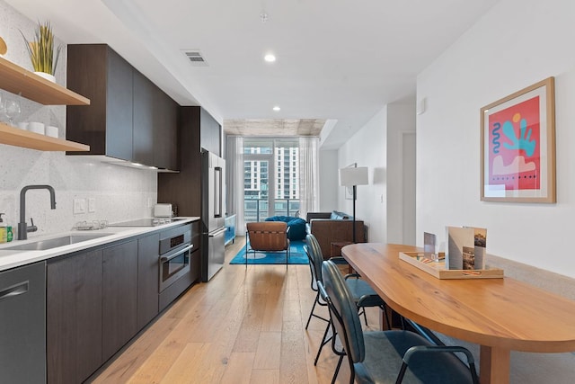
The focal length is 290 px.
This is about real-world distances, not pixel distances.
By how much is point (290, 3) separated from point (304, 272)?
3.62 meters

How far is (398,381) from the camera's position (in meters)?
1.09

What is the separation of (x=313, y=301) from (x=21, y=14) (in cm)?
352

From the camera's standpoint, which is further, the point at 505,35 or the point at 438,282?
the point at 505,35

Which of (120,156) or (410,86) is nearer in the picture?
(120,156)

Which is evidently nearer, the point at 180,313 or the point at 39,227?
the point at 39,227

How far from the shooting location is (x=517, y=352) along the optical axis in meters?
1.38

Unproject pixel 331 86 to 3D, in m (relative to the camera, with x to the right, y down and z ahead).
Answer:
(0.56, -1.35, 3.74)

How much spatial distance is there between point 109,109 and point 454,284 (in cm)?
273

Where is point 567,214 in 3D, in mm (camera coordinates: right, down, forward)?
(1503, 121, 1566)

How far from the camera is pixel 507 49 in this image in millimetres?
2004

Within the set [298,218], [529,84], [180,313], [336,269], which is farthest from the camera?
[298,218]

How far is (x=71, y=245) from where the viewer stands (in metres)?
1.71

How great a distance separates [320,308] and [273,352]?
3.27ft

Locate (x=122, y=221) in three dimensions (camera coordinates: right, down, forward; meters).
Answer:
(-1.77, 0.32, 3.13)

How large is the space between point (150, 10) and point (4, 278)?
2.01m

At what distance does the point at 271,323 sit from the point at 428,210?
1995 millimetres

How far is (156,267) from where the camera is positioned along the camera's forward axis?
9.07 ft

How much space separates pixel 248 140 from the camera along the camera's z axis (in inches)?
340

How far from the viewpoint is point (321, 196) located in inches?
344

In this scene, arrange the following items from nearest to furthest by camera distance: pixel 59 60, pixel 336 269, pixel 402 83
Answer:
1. pixel 336 269
2. pixel 59 60
3. pixel 402 83

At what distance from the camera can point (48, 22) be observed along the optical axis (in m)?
2.08

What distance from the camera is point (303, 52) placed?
2.86 m
